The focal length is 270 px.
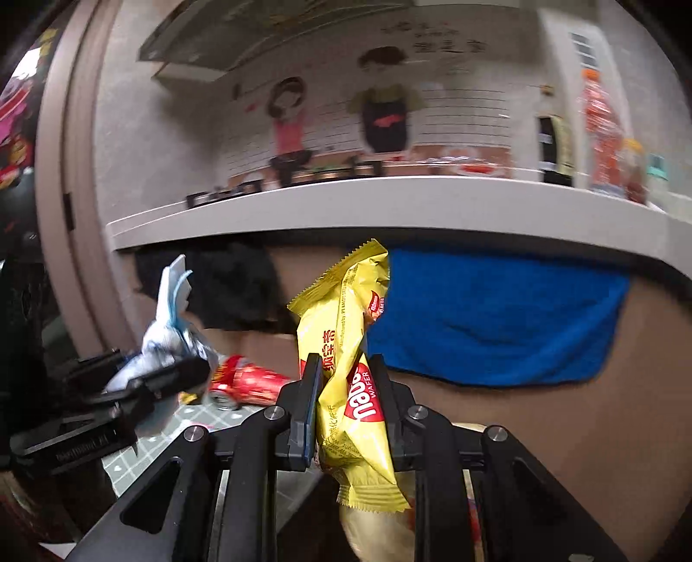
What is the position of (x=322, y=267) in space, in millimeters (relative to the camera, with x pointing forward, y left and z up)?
(353, 29, 33)

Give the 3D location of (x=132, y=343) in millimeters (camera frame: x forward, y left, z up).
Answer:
(803, 853, -203)

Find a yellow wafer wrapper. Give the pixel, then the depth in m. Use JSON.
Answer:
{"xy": [355, 368], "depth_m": 0.100}

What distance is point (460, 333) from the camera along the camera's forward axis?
29.1 cm

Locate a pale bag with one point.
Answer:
(381,531)

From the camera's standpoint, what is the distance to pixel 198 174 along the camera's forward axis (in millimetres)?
1013

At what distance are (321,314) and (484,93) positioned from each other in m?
0.86

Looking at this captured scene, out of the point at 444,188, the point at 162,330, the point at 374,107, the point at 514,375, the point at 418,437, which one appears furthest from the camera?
the point at 374,107

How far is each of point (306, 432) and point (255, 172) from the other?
45.77 inches

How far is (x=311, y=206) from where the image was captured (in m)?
0.30

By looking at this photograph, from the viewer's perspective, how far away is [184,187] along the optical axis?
96.0cm

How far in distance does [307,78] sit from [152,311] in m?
1.01

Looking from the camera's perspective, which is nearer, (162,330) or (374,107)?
(162,330)

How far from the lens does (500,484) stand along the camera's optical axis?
4.6 cm

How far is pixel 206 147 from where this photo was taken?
101.3 centimetres

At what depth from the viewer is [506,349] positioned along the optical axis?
27.0 cm

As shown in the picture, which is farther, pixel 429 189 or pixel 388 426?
pixel 429 189

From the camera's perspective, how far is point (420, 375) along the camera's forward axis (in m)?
0.34

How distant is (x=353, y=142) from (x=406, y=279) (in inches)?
27.96
